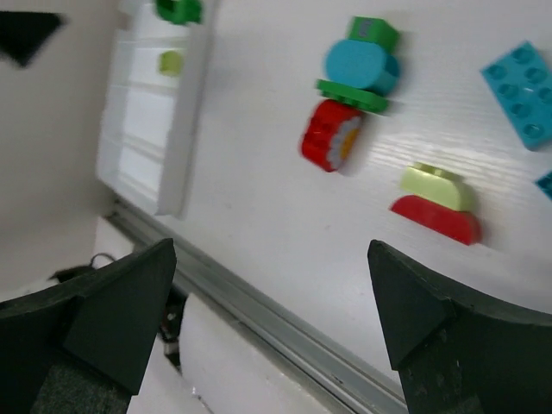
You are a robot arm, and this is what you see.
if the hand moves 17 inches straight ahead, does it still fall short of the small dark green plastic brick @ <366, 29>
No.
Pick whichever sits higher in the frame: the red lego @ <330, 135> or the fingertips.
The red lego @ <330, 135>.
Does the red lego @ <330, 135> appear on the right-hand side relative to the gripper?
Yes.
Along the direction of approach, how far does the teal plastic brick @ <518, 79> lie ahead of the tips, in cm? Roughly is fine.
12 centimeters.
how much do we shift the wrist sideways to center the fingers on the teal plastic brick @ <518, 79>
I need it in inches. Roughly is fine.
Right 6 inches.
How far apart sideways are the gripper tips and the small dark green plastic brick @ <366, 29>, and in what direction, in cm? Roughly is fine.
Right 8 centimeters.
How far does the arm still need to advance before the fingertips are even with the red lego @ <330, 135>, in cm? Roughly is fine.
16 centimeters.
